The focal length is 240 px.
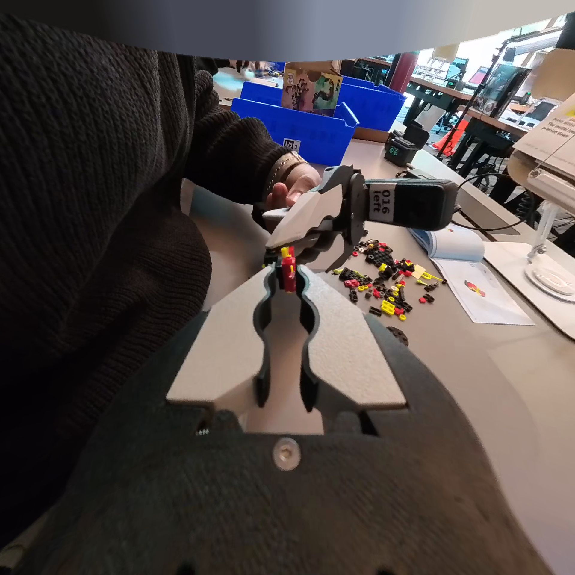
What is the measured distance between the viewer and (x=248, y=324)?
89 millimetres

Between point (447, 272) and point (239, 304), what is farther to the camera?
point (447, 272)

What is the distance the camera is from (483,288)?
377 millimetres

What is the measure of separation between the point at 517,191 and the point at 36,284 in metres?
3.216

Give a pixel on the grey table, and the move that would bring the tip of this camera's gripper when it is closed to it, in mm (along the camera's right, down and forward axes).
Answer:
(466,358), offset (210, 97, 131)

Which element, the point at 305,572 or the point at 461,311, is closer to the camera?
the point at 305,572

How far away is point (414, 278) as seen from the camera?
369mm

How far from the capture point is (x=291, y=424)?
205mm

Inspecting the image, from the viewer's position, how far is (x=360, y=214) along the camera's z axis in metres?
0.258

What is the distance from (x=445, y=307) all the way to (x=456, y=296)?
0.113 feet

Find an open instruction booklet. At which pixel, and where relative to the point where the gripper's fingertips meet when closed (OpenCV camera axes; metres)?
[473,277], offset (0.302, -0.002, 0.240)

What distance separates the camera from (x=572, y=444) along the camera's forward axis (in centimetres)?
23.4

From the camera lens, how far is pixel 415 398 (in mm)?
65

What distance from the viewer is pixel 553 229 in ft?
6.013

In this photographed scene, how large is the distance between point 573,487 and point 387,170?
2.211ft

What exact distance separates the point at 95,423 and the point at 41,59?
0.662ft

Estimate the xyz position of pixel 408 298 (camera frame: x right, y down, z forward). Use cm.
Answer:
(16.8, 1.5, 33.6)

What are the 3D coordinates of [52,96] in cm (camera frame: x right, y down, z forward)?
(-9.5, -7.7, 9.8)

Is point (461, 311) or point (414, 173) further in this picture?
point (414, 173)
